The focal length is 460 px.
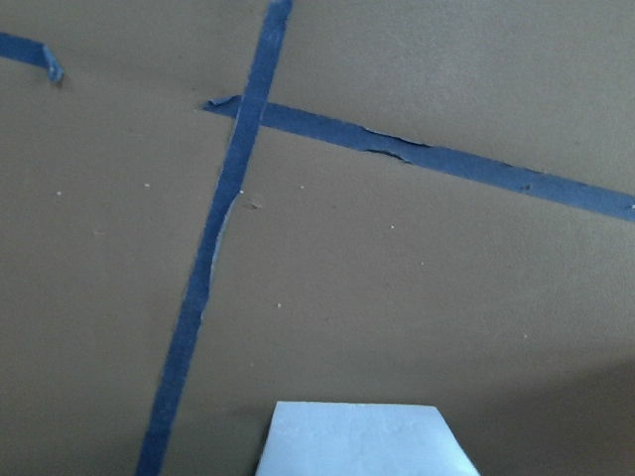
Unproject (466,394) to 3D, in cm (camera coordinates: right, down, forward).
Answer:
(5.7, 6.0, 17.5)

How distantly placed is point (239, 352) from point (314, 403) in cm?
3.5

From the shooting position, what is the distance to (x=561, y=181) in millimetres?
179

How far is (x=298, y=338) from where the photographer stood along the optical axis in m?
0.18

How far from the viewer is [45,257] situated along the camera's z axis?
0.597 ft

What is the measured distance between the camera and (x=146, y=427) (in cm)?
17.7

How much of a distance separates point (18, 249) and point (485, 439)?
0.20 meters

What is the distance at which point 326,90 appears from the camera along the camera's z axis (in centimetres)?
18.3

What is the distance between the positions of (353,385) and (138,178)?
117 mm

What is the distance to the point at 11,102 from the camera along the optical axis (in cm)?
18.5

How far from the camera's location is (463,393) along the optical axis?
175 mm

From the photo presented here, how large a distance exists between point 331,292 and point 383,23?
0.359 feet

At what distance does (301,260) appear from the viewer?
18.0 cm

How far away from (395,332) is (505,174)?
0.248ft

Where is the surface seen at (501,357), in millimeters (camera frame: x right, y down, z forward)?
(70, 46, 176)

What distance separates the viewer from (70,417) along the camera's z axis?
0.585 ft

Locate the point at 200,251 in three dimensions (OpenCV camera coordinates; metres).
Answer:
(-0.046, 0.006, 0.181)
